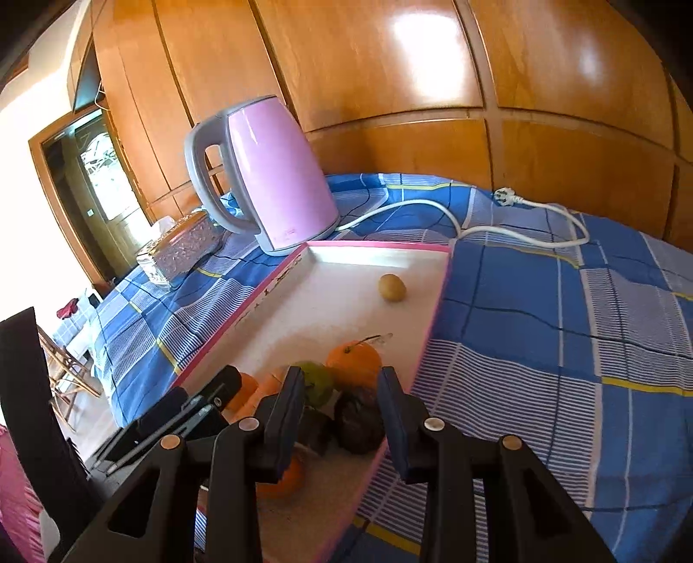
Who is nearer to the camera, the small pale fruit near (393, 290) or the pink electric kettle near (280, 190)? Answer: small pale fruit
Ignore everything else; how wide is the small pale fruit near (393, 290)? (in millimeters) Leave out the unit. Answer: 26
